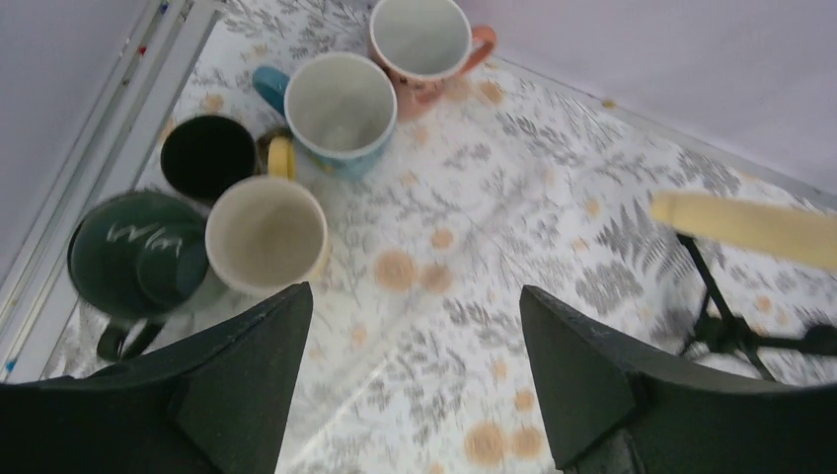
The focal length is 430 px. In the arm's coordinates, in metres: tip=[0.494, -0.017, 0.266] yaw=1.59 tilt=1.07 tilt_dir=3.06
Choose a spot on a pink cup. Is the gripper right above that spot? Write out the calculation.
Pink cup: pixel (419, 39)
Going straight down, the gripper lands at: (369, 310)
Error right in the picture ≈ 0.033 m
Error up in the picture ≈ 0.230 m
Picture right, in the arm's axes = (cos(yaw), sin(yaw)) = (cos(1.59), sin(1.59)) = (-0.019, 1.000)
Picture up, in the arm's axes = (-sin(yaw), cos(yaw)) = (-1.000, -0.019)
Move = error right · picture right + error up · picture up = 0.033 · (-0.019, 1.000) + 0.230 · (-1.000, -0.019) = (-0.231, 0.029) m
Target = tip + move = (0.494, -0.017) + (-0.231, 0.029) = (0.263, 0.012) m
Distance to move = √((-0.231)² + 0.029²) = 0.233 m
Lined up (within 0.02 m)? 0.233 ≥ 0.02, so no
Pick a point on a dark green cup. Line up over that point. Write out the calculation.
Dark green cup: pixel (133, 257)
Going straight down, the gripper lands at: (369, 310)
Error right in the picture ≈ -0.193 m
Error up in the picture ≈ 0.041 m
Picture right, in the arm's axes = (cos(yaw), sin(yaw)) = (cos(1.59), sin(1.59)) = (-0.019, 1.000)
Picture up, in the arm's axes = (-sin(yaw), cos(yaw)) = (-1.000, -0.019)
Move = error right · picture right + error up · picture up = -0.193 · (-0.019, 1.000) + 0.041 · (-1.000, -0.019) = (-0.037, -0.194) m
Target = tip + move = (0.494, -0.017) + (-0.037, -0.194) = (0.457, -0.211) m
Distance to move = √((-0.037)² + (-0.194)²) = 0.197 m
Lined up already (within 0.02 m)? 0.197 ≥ 0.02, so no
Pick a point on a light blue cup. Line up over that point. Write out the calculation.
Light blue cup: pixel (341, 104)
Going straight down, the gripper lands at: (369, 310)
Error right in the picture ≈ -0.032 m
Error up in the picture ≈ 0.172 m
Picture right, in the arm's axes = (cos(yaw), sin(yaw)) = (cos(1.59), sin(1.59)) = (-0.019, 1.000)
Picture up, in the arm's axes = (-sin(yaw), cos(yaw)) = (-1.000, -0.019)
Move = error right · picture right + error up · picture up = -0.032 · (-0.019, 1.000) + 0.172 · (-1.000, -0.019) = (-0.171, -0.035) m
Target = tip + move = (0.494, -0.017) + (-0.171, -0.035) = (0.323, -0.052) m
Distance to move = √((-0.171)² + (-0.035)²) = 0.175 m
Lined up already (within 0.02 m)? 0.175 ≥ 0.02, so no
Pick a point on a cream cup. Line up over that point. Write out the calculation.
Cream cup: pixel (266, 237)
Going straight down, the gripper lands at: (369, 310)
Error right in the picture ≈ -0.086 m
Error up in the picture ≈ 0.057 m
Picture right, in the arm's axes = (cos(yaw), sin(yaw)) = (cos(1.59), sin(1.59)) = (-0.019, 1.000)
Picture up, in the arm's axes = (-sin(yaw), cos(yaw)) = (-1.000, -0.019)
Move = error right · picture right + error up · picture up = -0.086 · (-0.019, 1.000) + 0.057 · (-1.000, -0.019) = (-0.055, -0.087) m
Target = tip + move = (0.494, -0.017) + (-0.055, -0.087) = (0.439, -0.104) m
Distance to move = √((-0.055)² + (-0.087)²) = 0.103 m
Lined up already (within 0.02 m)? 0.103 ≥ 0.02, so no
